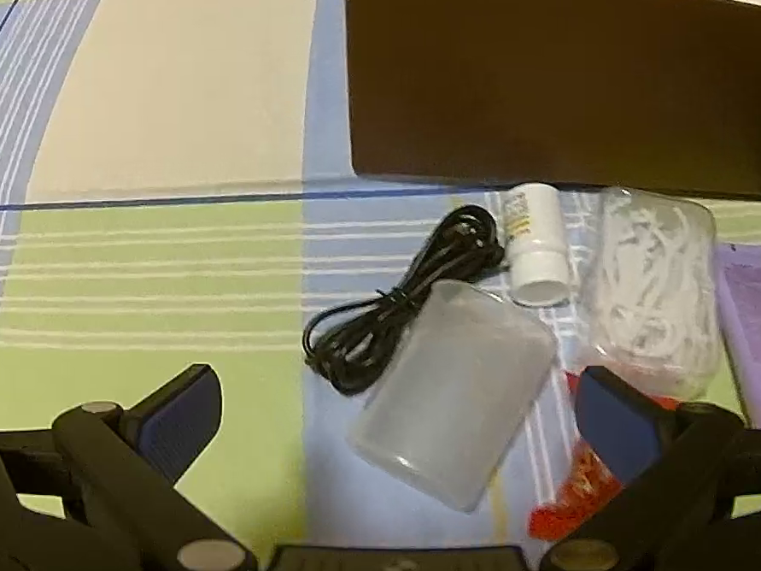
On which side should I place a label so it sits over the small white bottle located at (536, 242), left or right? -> right
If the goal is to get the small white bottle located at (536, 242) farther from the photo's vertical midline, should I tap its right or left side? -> left
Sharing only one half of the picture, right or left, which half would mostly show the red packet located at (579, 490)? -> right
